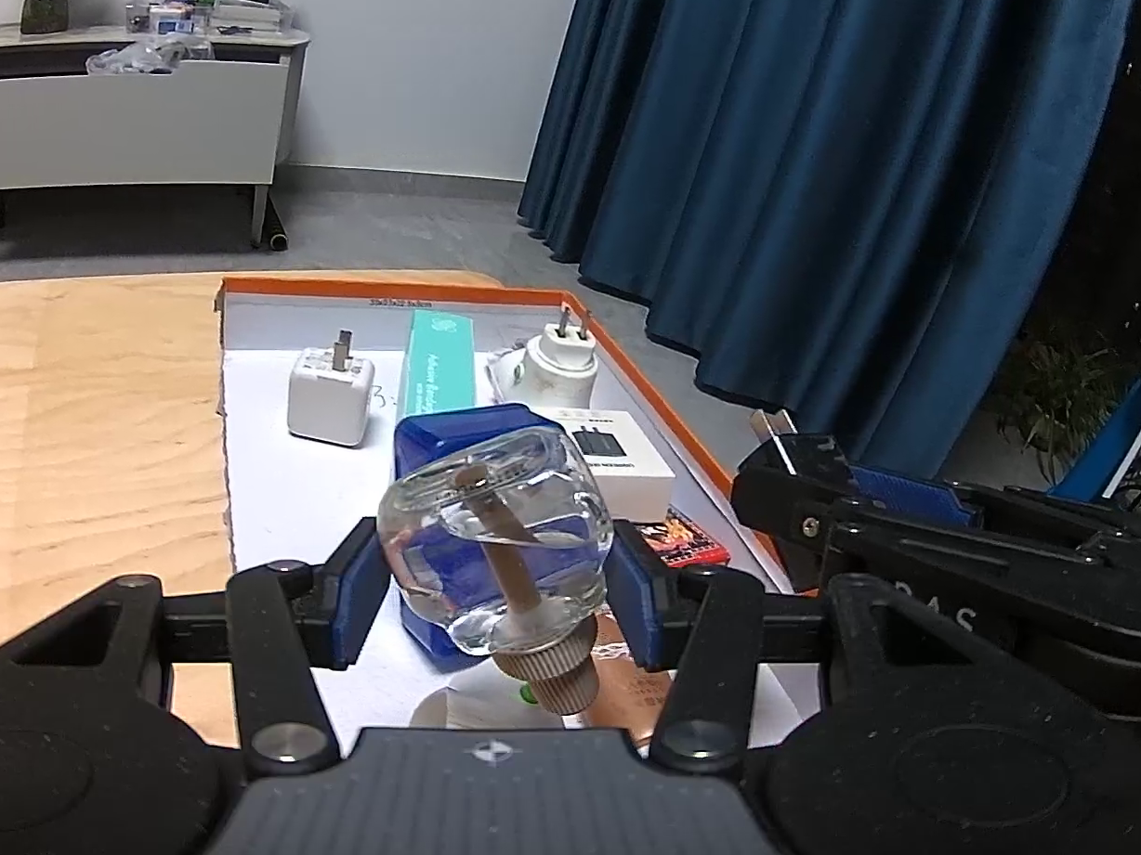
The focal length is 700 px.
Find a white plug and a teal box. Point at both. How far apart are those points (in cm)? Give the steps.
White plug: pixel (326, 382), depth ≈ 33.0 cm
Teal box: pixel (440, 343), depth ≈ 32.5 cm
Difference across the image ≈ 5.9 cm
Depth difference = 33.0 - 32.5 = 0.5 cm
Total distance = sqrt(difference across the image^2 + depth difference^2) = sqrt(5.9^2 + 0.5^2) = 5.9 cm
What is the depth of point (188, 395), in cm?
34.9
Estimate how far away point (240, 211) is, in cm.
149.7
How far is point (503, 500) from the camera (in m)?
0.14
